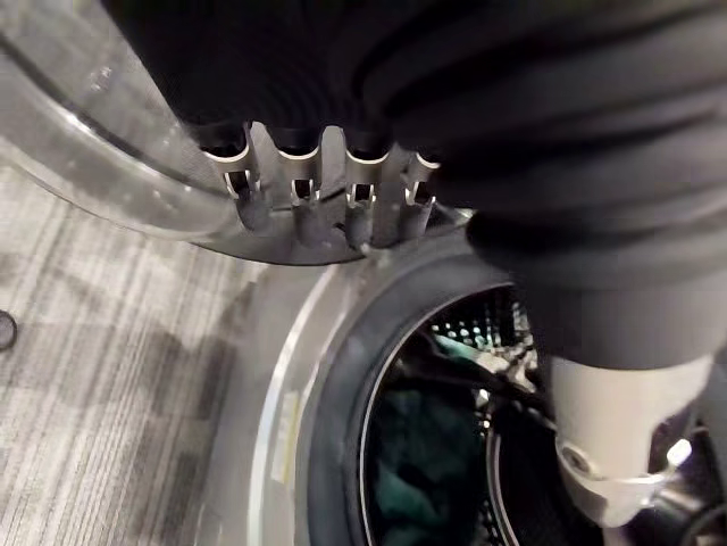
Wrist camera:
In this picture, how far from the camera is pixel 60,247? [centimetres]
50.7 cm.
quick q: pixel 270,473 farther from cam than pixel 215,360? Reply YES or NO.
NO.
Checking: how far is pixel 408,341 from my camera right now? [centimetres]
35.4 cm.
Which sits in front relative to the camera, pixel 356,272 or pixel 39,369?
Pixel 356,272.
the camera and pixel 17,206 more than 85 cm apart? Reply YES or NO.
NO.
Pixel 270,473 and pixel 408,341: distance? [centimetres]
20.9 cm.
